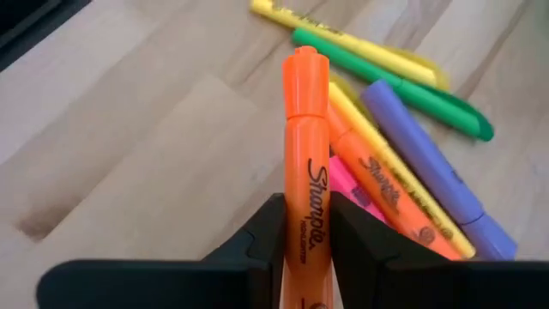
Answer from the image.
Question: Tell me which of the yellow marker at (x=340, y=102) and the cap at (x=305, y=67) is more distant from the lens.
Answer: the yellow marker

